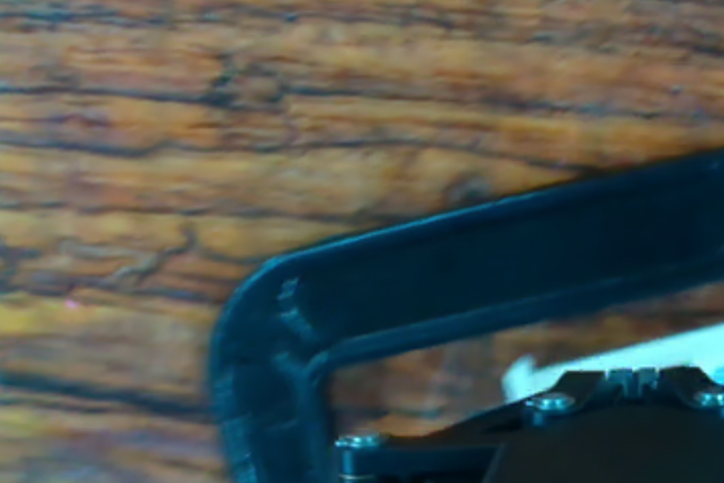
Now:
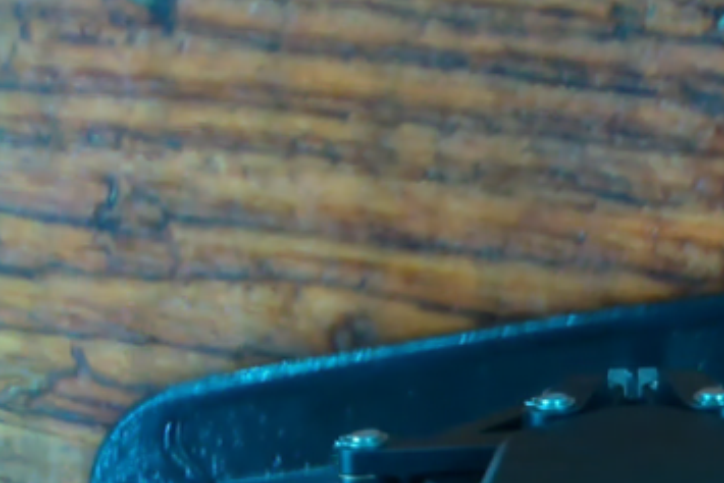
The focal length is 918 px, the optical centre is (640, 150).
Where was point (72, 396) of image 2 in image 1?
[182, 273]
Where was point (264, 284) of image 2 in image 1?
[381, 149]
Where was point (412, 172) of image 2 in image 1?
[521, 35]
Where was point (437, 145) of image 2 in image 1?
[543, 9]
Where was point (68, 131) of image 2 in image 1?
[182, 10]
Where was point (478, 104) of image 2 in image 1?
out of view
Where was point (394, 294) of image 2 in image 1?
[504, 153]
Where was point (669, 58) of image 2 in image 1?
out of view
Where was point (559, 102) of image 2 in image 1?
out of view
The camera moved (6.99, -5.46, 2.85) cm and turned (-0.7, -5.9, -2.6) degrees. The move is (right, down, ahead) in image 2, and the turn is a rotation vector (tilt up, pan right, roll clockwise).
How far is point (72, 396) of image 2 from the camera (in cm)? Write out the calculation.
Same point in image 1: (182, 273)
Lens distortion: small
Corrected for the turn = (182, 273) rotated by (0.7, 5.9, 2.6) degrees = (291, 239)
Shift in x = 291 - 72 = 219 px
Pixels from centre = 291 - 640 = -349 px
Depth = (focal length * move right - pixels from centre * move ahead) / shift = (918 * 6.99 - (-349) * 2.85) / 219 = (6416.82 - (-994.65)) / 219 = 7411.47 / 219 = 33.8 cm
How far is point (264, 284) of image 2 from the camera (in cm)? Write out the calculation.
Same point in image 1: (381, 149)
Lens distortion: small
Corrected for the turn = (381, 149) rotated by (0.7, 5.9, 2.6) degrees = (481, 129)
Shift in x = 481 - 264 = 217 px
Pixels from centre = 481 - 640 = -159 px
Depth = (focal length * move right - pixels from centre * move ahead) / shift = (918 * 6.99 - (-159) * 2.85) / 217 = (6416.82 - (-453.15)) / 217 = 6869.97 / 217 = 31.7 cm
